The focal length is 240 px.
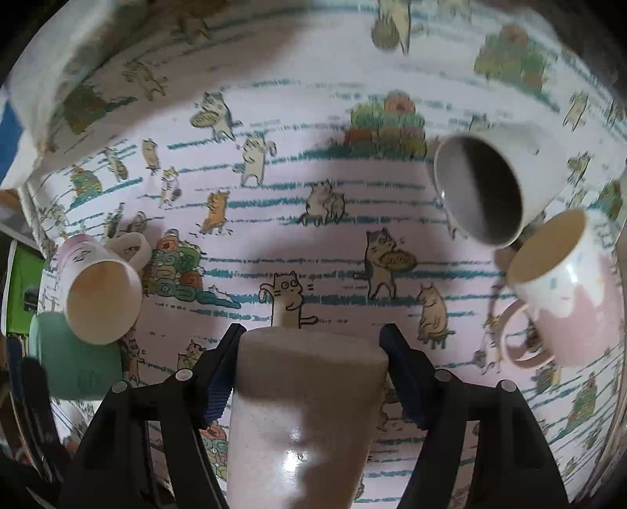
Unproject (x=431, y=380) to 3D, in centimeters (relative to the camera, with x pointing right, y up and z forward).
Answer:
(4.2, -4.2, 7.2)

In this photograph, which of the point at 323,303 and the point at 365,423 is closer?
the point at 365,423

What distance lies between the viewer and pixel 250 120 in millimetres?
178

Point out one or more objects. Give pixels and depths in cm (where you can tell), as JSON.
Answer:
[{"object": "mint cup", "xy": [74, 359]}, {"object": "grey mug", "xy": [490, 185], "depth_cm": 15.9}, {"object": "speckled beige cup", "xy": [306, 407], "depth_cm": 7.9}, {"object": "cat-print cloth", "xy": [297, 204], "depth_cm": 18.5}]

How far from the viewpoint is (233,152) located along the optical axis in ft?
0.656

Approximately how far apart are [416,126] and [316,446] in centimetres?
23.2

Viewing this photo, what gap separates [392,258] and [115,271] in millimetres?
246

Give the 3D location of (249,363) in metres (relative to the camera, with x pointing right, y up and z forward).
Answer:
(-0.025, -0.039, 0.087)

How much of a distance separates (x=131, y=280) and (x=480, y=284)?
0.292m

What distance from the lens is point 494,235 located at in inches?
5.51

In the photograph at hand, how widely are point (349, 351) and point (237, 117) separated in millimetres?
200

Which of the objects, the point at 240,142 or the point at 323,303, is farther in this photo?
the point at 240,142

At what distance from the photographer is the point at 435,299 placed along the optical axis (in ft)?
0.502

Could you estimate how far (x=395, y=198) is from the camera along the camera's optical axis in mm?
178

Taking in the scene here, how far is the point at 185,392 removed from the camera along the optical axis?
0.216ft

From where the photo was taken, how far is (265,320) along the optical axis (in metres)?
0.163

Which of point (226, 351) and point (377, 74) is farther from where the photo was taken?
point (377, 74)

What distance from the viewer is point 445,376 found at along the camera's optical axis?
0.236 ft
